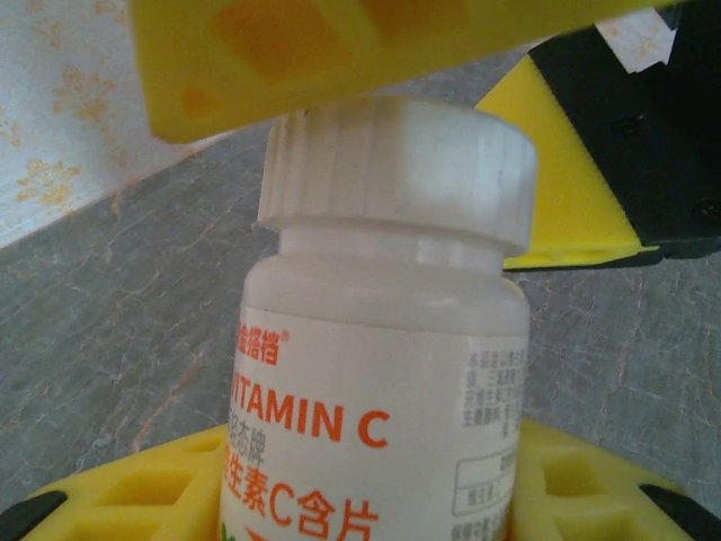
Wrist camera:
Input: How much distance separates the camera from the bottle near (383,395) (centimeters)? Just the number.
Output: 5.4
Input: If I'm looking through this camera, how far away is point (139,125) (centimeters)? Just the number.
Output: 46.3
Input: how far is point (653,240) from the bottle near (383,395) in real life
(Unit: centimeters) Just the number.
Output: 7.7
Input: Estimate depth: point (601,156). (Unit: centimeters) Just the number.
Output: 10.4
